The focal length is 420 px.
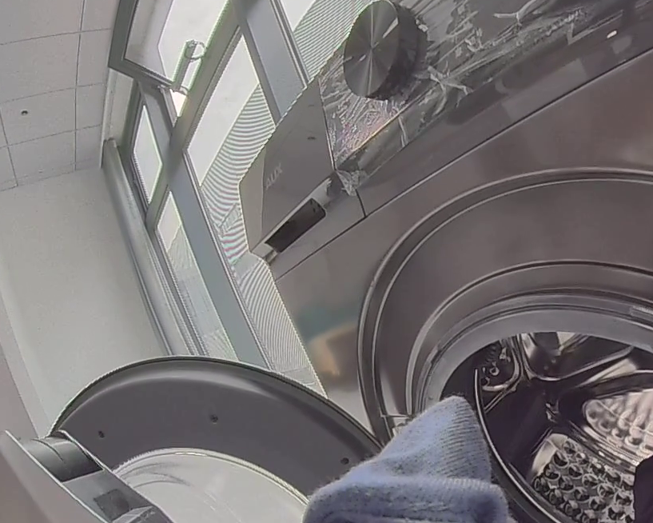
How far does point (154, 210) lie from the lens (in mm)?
3411

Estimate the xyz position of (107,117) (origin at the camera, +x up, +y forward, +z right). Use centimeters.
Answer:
(115.3, 328.3, -181.1)

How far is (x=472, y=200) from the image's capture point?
223 millimetres

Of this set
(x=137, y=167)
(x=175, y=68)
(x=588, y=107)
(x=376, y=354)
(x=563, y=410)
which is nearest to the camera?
(x=588, y=107)

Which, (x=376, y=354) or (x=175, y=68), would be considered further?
(x=175, y=68)

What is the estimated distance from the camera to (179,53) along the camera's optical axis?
92.87 inches

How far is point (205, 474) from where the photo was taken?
1.239 feet

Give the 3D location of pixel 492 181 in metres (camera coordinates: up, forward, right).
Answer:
(0.044, 0.208, 0.086)

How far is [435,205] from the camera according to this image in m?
0.246

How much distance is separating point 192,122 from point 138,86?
0.981 meters

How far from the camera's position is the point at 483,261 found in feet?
0.774

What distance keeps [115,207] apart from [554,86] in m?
3.964

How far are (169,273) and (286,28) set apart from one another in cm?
242.2

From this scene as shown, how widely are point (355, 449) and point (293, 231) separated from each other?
0.209 m

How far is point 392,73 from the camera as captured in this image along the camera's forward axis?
0.758 ft

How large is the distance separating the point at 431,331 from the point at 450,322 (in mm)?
23

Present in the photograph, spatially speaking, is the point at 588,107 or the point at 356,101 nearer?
the point at 588,107

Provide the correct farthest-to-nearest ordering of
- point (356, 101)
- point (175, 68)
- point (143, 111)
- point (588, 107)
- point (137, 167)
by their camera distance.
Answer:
point (137, 167)
point (143, 111)
point (175, 68)
point (356, 101)
point (588, 107)

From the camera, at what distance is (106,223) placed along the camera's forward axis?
139.04 inches

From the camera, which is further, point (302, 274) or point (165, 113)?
point (165, 113)

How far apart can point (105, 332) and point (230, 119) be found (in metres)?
2.075

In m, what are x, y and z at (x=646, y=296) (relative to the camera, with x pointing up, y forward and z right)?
(-0.015, 0.158, 0.150)

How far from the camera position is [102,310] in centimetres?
327.8
